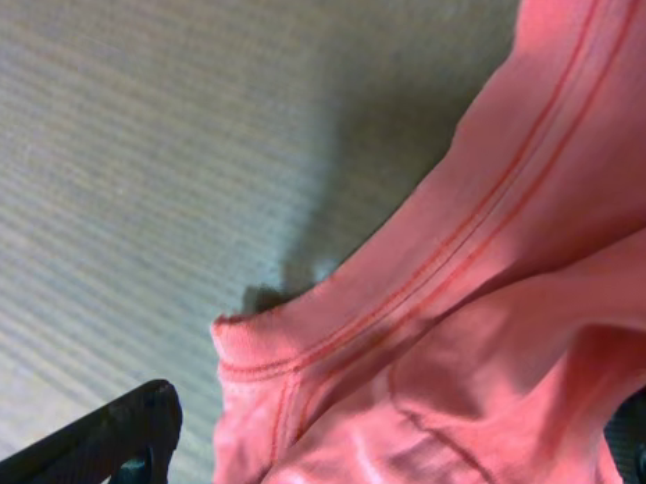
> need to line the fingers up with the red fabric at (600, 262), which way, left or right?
right
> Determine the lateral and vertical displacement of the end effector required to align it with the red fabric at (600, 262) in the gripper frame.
4.7 cm to the right, 2.4 cm up
